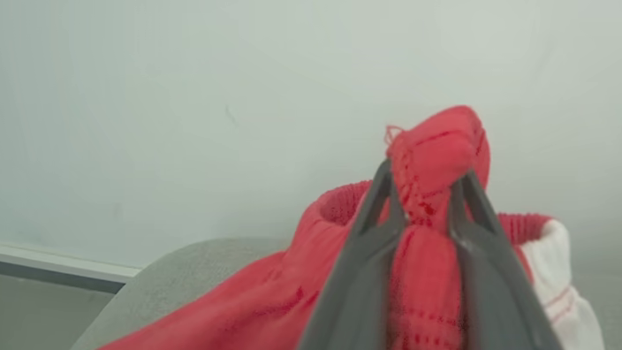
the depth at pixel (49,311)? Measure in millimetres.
787
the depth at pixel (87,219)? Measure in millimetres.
686
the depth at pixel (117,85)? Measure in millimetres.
532
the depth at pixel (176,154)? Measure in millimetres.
562
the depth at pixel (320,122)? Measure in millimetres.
472
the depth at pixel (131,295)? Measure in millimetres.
366
